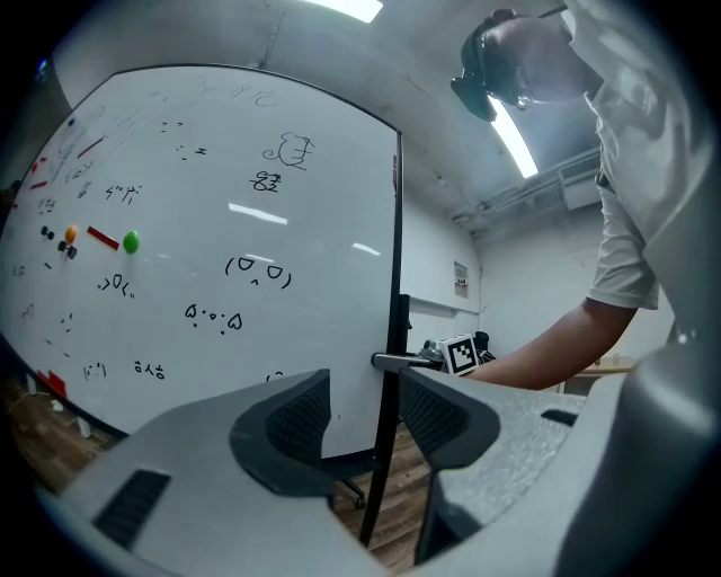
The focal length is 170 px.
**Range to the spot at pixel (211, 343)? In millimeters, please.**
179 millimeters.

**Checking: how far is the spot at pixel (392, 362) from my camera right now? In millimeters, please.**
I'd estimate 267 millimeters.

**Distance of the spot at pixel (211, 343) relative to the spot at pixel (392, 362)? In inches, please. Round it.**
They're about 11 inches apart.

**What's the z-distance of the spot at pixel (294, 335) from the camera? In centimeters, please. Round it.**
23 centimeters.

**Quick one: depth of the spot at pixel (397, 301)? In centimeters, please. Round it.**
Roughly 33 centimeters from the viewpoint.

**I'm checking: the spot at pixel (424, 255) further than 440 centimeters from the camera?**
no

